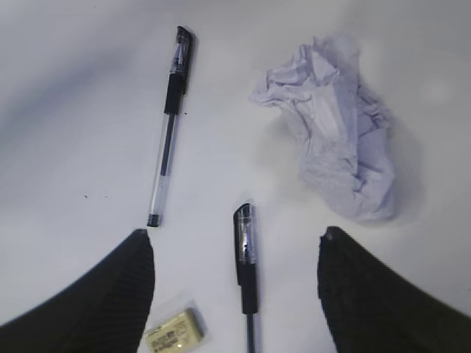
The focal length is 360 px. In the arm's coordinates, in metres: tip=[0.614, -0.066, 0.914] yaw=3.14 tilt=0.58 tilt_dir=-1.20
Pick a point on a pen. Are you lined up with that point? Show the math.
Pen: pixel (180, 64)
Spot straight below the gripper: (274, 219)
Gap right in the picture ~ -0.069 m
Gap up in the picture ~ 0.116 m
Picture right, in the arm's axes = (cos(yaw), sin(yaw)) = (cos(3.14), sin(3.14)) = (-1.000, 0.002)
Picture up, in the arm's axes = (-sin(yaw), cos(yaw)) = (-0.002, -1.000)
Move = gap right * picture right + gap up * picture up = -0.069 * (-1.000, 0.002) + 0.116 * (-0.002, -1.000) = (0.069, -0.116) m
Goal = tip + move = (0.614, -0.066) + (0.069, -0.116) = (0.683, -0.182) m
Distance to move = sqrt(0.069**2 + (-0.116)**2) = 0.135 m
Lined up (within 0.02 m)? 0.135 >= 0.02, so no
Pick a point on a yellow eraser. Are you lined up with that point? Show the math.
Yellow eraser: pixel (179, 334)
Spot straight below the gripper: (274, 219)
Gap right in the picture ~ -0.061 m
Gap up in the picture ~ -0.072 m
Picture right, in the arm's axes = (cos(yaw), sin(yaw)) = (cos(3.14), sin(3.14)) = (-1.000, 0.002)
Picture up, in the arm's axes = (-sin(yaw), cos(yaw)) = (-0.002, -1.000)
Move = gap right * picture right + gap up * picture up = -0.061 * (-1.000, 0.002) + (-0.072) * (-0.002, -1.000) = (0.061, 0.072) m
Goal = tip + move = (0.614, -0.066) + (0.061, 0.072) = (0.675, 0.006) m
Distance to move = sqrt(0.061**2 + 0.072**2) = 0.094 m
Lined up (within 0.02 m)? 0.094 >= 0.02, so no
